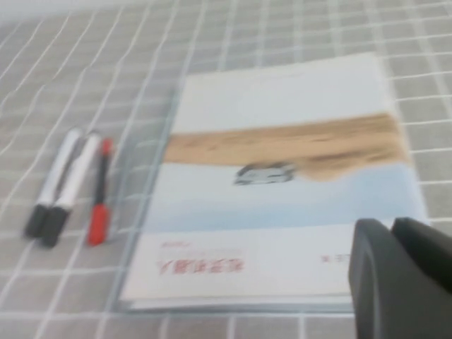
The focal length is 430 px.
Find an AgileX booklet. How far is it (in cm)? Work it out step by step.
Location: (283, 155)
Edge pixels: (157, 181), (416, 183)
Size in the image = √((416 − 157)² + (183 − 181)²) = 259 px
Real size ≈ 21.5 cm
Distance = focal length × real size ÷ size in the image = 430 × 21.5 ÷ 259 = 35.7 cm
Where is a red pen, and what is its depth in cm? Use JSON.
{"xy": [101, 213], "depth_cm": 38.4}
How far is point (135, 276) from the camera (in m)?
0.316
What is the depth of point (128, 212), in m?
0.390
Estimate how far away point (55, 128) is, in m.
0.510
